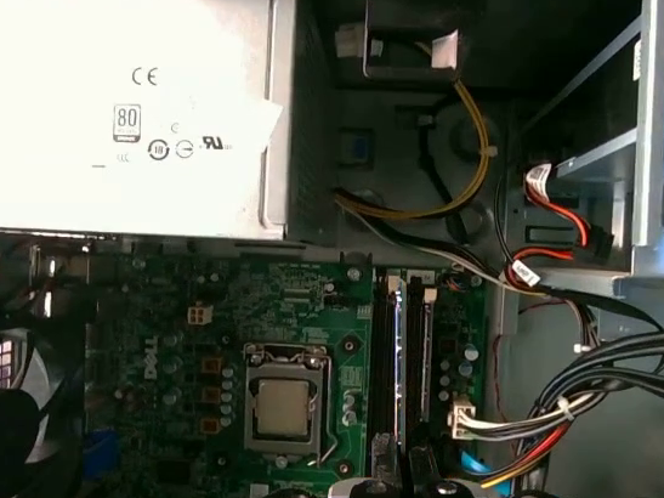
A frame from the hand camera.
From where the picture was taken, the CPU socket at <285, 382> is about 28.6cm away.
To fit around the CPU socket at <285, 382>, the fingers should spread 4.9cm.
